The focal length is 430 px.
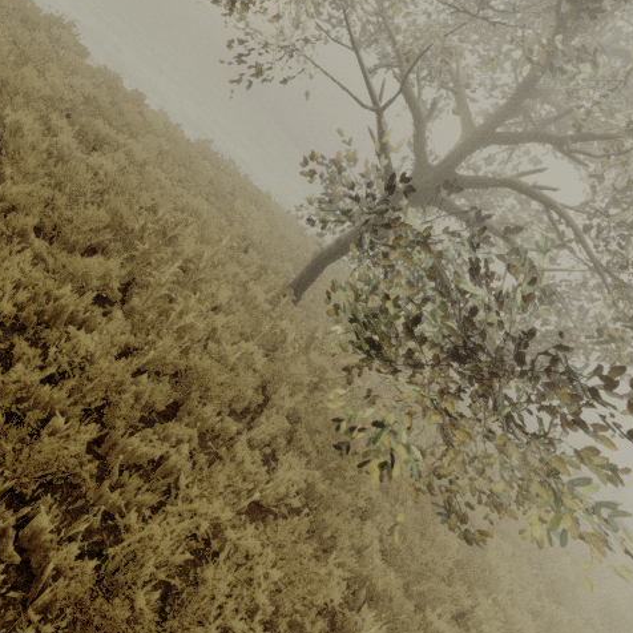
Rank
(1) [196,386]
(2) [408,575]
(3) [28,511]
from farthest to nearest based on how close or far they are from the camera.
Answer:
(2) [408,575] → (1) [196,386] → (3) [28,511]

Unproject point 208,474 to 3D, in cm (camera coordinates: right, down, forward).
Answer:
(-109, 153, 430)

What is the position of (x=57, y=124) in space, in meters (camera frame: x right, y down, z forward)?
(-4.41, -3.28, 6.65)

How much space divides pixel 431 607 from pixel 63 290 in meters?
6.22

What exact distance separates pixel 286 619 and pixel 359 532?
6.04 feet

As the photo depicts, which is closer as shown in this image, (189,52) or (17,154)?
(17,154)

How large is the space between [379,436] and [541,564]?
9170mm

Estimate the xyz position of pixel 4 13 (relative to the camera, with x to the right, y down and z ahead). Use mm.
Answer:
(-6705, -6505, 8089)

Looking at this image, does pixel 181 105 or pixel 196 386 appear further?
pixel 181 105

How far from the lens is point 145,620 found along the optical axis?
2.99 metres

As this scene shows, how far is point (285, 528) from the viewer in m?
4.82

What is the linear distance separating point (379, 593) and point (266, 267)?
6927 mm

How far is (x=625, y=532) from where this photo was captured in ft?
15.7

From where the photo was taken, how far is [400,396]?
16.1 feet

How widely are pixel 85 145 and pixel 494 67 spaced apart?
7125 mm

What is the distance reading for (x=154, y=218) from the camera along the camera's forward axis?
252 inches

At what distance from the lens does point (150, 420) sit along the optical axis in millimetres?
4634

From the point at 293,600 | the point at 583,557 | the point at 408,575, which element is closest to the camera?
the point at 293,600

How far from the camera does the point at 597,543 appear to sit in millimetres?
3782

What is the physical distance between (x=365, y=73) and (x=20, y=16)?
889 cm

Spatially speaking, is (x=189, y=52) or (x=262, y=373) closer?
(x=262, y=373)
